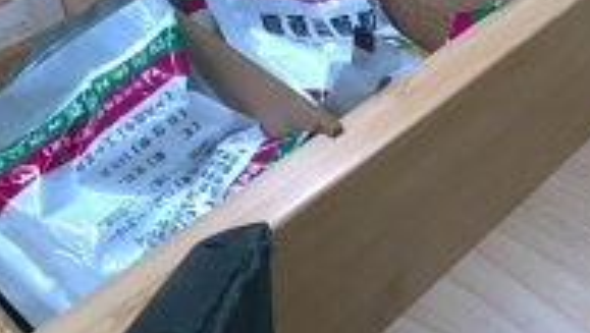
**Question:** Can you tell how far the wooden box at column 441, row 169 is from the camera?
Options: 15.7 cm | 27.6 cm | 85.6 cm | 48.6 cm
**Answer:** 15.7 cm

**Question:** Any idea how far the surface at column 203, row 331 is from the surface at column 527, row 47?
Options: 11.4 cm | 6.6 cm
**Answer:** 11.4 cm

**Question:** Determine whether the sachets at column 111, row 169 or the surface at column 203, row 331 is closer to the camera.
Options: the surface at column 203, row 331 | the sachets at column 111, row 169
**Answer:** the surface at column 203, row 331

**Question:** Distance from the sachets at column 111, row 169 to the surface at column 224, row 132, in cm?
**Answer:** 2.6 cm

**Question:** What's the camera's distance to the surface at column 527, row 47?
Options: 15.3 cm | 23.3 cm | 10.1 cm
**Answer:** 15.3 cm

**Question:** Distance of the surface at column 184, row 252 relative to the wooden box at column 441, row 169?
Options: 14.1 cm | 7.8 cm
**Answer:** 7.8 cm

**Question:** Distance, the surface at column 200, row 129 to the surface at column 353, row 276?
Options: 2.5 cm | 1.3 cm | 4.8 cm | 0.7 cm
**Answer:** 4.8 cm

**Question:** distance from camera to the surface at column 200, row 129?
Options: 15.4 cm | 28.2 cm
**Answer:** 15.4 cm

